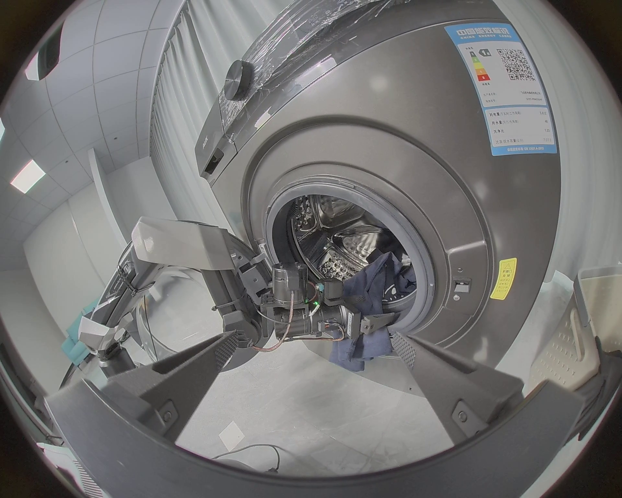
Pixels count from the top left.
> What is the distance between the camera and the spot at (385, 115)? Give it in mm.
114 mm
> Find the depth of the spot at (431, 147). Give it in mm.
107 mm
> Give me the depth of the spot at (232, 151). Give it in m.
0.253 m
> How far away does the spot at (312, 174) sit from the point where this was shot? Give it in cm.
20.6 cm
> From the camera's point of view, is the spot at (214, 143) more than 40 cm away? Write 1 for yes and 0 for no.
0
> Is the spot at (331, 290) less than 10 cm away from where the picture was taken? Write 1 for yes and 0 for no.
0
